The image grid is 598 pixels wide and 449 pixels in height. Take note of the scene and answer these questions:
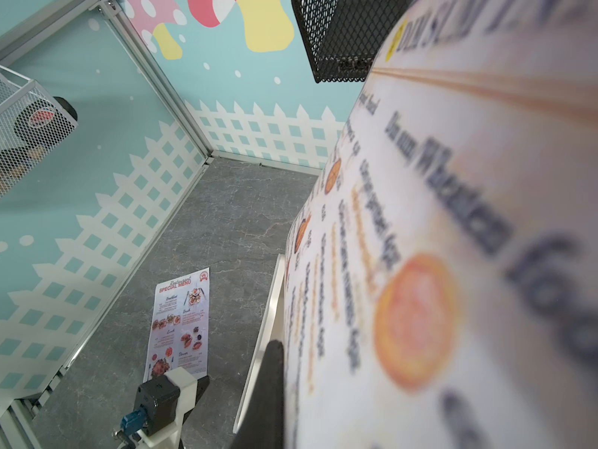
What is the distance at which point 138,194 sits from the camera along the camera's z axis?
0.662 meters

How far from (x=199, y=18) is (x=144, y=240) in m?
0.548

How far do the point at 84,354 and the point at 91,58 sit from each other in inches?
23.78

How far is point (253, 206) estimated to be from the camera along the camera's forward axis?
62.9 centimetres

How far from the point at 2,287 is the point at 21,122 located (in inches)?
13.55

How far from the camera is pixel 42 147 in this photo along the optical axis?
14.47 inches

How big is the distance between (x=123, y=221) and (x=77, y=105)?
270mm

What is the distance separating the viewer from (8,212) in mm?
447

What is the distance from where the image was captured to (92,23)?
489mm

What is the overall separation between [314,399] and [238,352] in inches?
17.96

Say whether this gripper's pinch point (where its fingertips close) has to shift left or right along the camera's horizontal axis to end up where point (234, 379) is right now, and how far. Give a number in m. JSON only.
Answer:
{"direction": "left", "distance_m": 0.110}

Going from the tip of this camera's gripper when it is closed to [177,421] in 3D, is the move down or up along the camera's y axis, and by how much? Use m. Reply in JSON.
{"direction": "down", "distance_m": 0.129}

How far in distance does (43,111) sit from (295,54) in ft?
1.358

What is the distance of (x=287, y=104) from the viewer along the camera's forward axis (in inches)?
21.21

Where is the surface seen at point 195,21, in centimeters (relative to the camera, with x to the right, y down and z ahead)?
(-20.4, -37.0, 46.9)

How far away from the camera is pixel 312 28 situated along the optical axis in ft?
0.720

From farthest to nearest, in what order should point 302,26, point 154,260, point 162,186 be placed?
point 162,186 > point 154,260 > point 302,26

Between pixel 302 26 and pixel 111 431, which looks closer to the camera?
pixel 302 26

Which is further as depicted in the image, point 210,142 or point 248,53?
point 210,142

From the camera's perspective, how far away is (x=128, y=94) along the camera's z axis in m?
0.583

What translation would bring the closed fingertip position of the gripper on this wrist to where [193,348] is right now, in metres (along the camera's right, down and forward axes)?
(-0.205, 0.180, 0.393)

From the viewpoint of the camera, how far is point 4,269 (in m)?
0.461

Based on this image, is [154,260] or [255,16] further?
[154,260]

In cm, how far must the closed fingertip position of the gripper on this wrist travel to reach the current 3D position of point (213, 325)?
46.3

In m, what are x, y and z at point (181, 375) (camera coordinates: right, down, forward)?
(-0.118, 0.140, 0.247)

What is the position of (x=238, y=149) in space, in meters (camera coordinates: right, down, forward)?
(-0.188, -0.216, 0.753)

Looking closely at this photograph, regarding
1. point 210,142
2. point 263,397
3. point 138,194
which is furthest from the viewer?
point 210,142
